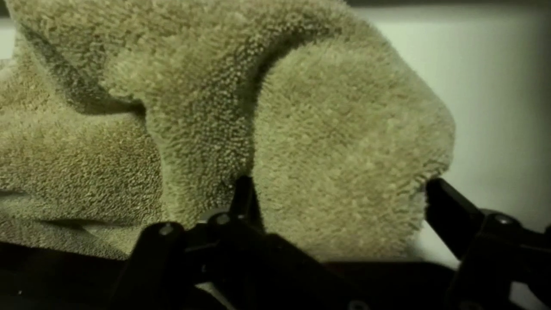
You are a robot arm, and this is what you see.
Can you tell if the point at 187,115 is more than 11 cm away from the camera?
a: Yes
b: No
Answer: a
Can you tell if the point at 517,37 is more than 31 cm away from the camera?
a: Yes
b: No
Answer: b
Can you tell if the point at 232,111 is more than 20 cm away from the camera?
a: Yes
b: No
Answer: b
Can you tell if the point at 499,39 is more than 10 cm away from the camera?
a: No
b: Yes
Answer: b
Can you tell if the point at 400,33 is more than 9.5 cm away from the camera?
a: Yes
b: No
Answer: a
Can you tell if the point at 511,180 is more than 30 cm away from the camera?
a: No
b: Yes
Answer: a
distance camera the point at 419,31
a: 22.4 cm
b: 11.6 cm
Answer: a
